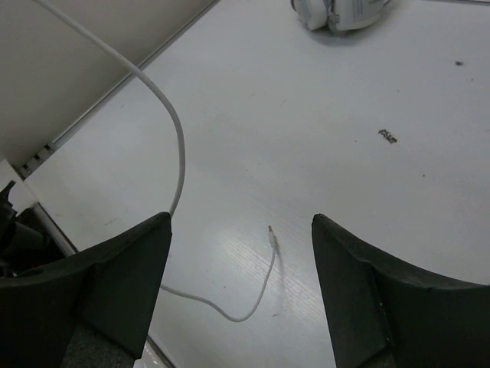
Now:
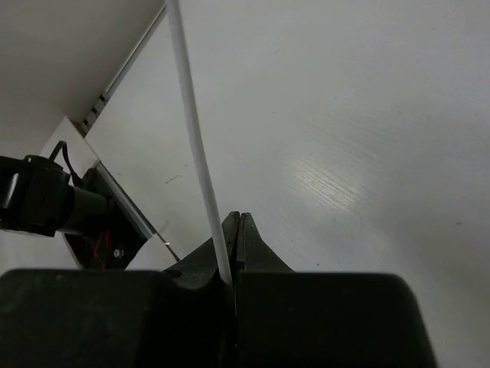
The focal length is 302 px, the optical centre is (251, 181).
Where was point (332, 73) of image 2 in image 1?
[246, 153]
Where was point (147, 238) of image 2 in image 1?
hidden
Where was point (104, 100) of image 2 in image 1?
[49, 149]
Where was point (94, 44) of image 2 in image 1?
[51, 101]
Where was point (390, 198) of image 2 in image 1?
[276, 240]
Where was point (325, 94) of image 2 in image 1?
[240, 167]
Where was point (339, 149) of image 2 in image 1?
[246, 206]
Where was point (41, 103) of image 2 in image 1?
out of view
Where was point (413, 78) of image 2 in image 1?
[295, 163]
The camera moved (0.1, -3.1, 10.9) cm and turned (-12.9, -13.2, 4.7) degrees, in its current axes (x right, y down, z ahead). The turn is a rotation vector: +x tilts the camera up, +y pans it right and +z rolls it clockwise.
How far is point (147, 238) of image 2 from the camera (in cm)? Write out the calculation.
Same point in image 1: hidden, so can't triangulate
Depth by eye ≈ 38.3 cm
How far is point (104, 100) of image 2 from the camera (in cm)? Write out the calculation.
Same point in image 1: (49, 149)
Lens distortion: small
Corrected for the turn = (49, 149) rotated by (12.9, 13.2, -4.7) degrees = (127, 98)
Parallax in x = 127 − 104 = 23 px
Pixels from centre = 127 − 251 = -124 px
Depth = (focal length × move right − pixels from centre × move ahead) / parallax = (302 × 0.1 − (-124) × 10.9) / 23 = (30.2 − (-1351.6)) / 23 = 1381.8 / 23 = 60.1 cm
